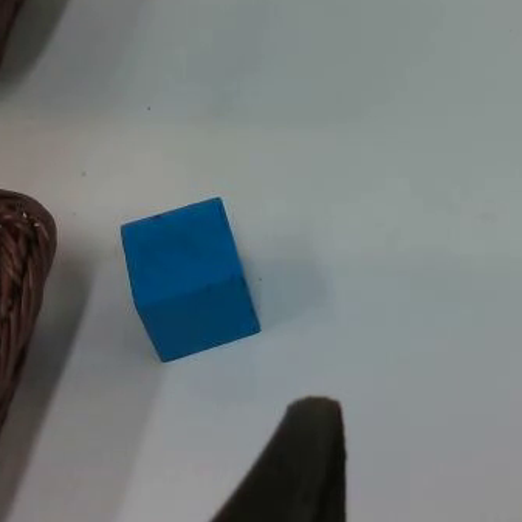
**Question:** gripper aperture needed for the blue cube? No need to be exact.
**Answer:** 50 millimetres.

